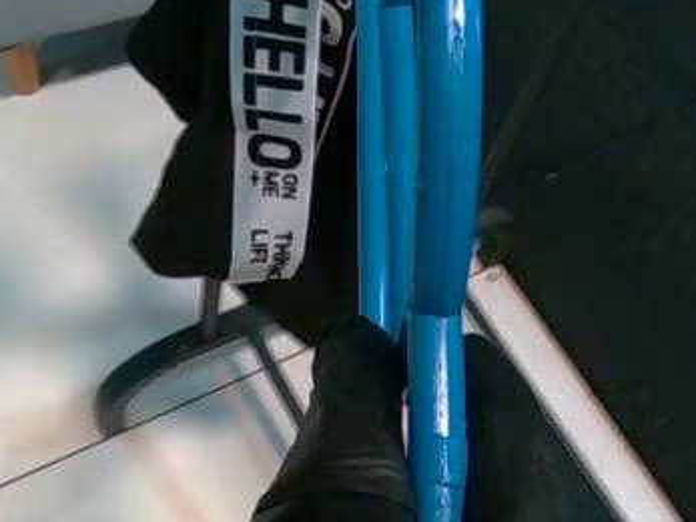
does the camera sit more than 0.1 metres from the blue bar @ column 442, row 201 no
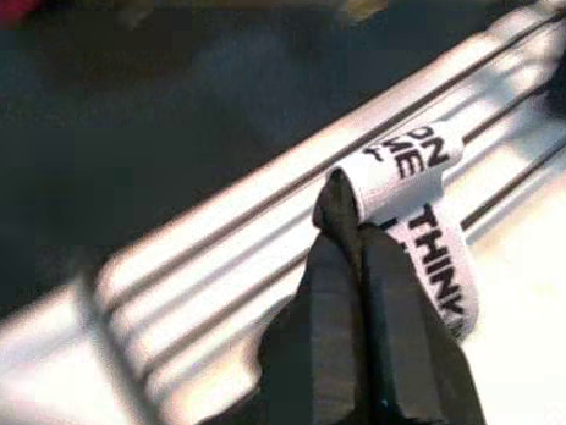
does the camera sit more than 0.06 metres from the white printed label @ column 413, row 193 yes
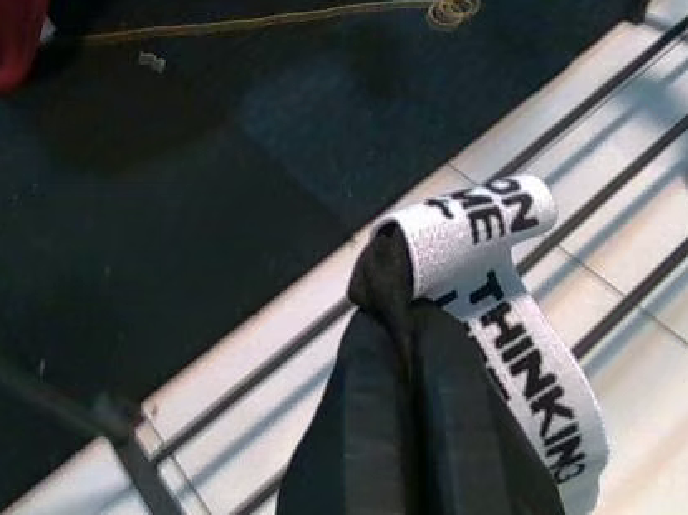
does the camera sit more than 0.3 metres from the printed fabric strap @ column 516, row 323 no
